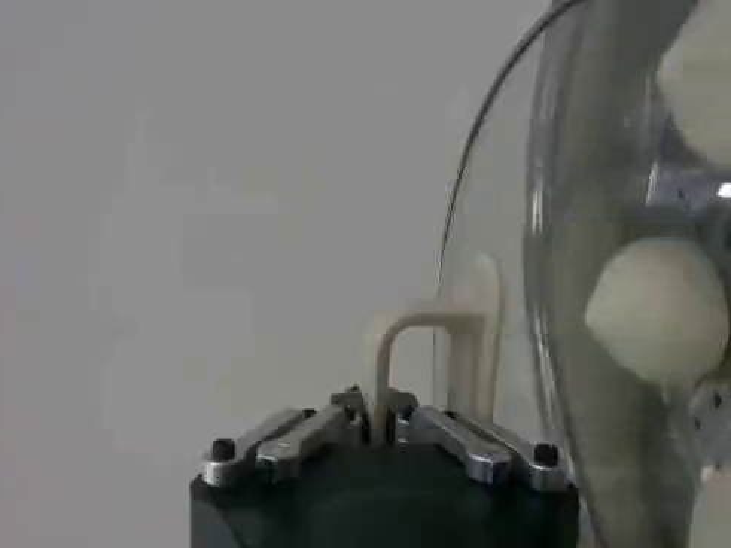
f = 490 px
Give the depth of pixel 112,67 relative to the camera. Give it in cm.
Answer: roughly 47.6 centimeters
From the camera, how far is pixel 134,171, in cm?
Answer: roughly 49.1 centimeters
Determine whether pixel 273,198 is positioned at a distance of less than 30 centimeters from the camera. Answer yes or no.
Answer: no
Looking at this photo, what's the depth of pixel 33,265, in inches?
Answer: roughly 19.6 inches
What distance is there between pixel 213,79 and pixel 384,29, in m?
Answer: roughly 0.173 meters
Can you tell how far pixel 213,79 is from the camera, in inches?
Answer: roughly 18.8 inches
